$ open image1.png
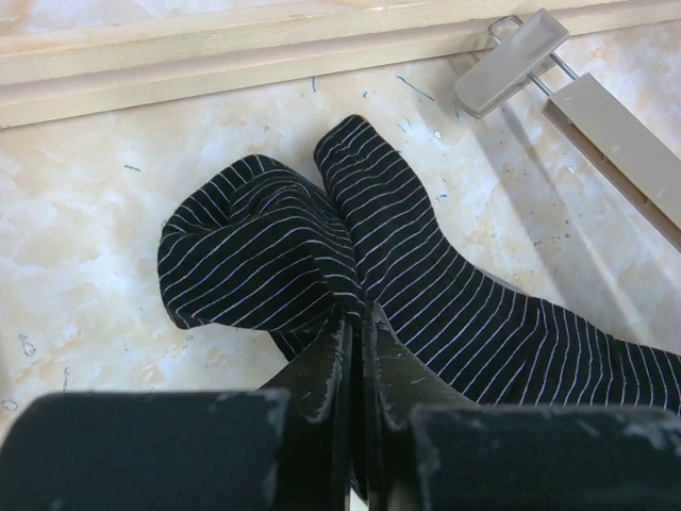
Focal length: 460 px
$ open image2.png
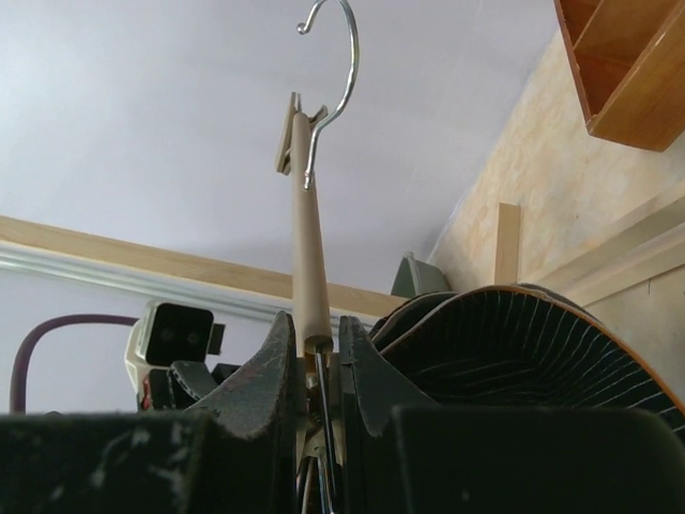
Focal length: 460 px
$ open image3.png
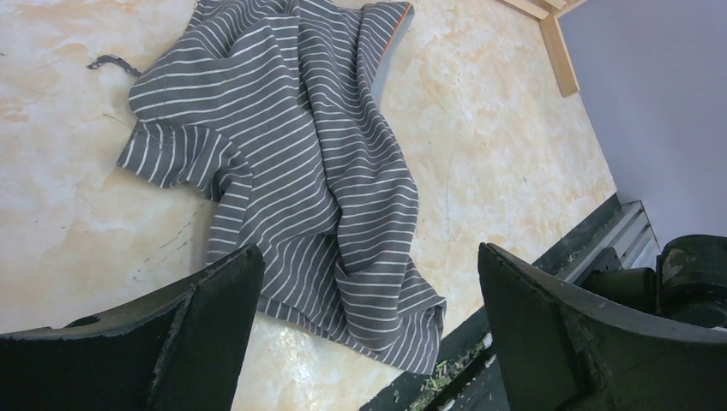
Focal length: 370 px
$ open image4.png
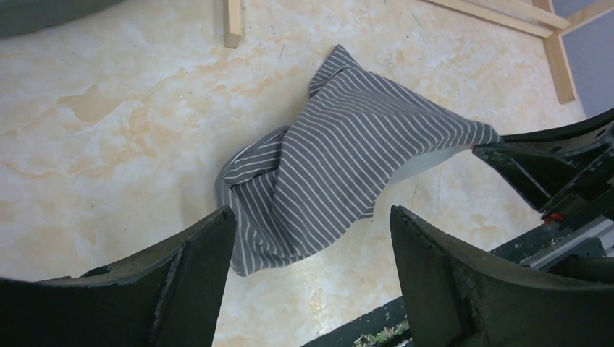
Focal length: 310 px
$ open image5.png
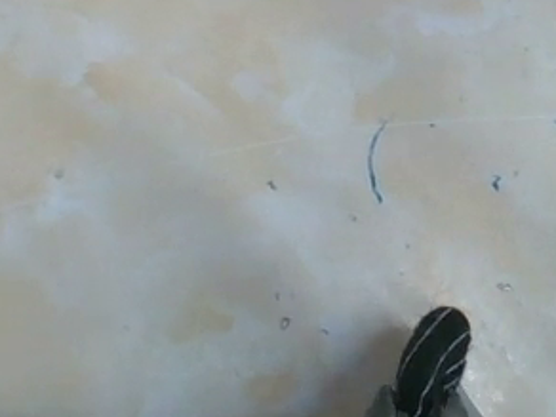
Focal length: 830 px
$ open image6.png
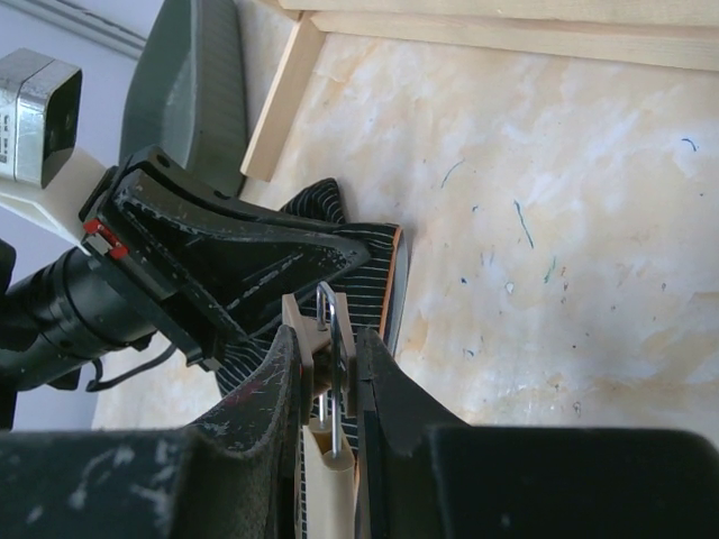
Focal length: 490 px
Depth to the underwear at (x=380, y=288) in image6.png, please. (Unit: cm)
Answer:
26.1 centimetres
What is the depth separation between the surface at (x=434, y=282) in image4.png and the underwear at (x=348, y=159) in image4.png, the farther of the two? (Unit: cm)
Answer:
16.7 centimetres
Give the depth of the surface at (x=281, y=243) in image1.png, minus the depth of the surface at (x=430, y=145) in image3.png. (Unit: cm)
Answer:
-18.1 centimetres
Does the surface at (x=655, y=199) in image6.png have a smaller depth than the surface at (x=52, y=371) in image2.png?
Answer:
yes
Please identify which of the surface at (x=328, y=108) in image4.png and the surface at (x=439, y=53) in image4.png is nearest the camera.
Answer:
the surface at (x=328, y=108) in image4.png
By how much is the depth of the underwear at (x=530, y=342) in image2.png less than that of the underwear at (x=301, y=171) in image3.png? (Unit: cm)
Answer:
3.0 centimetres
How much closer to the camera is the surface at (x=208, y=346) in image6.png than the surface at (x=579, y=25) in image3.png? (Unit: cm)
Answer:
41.7 centimetres
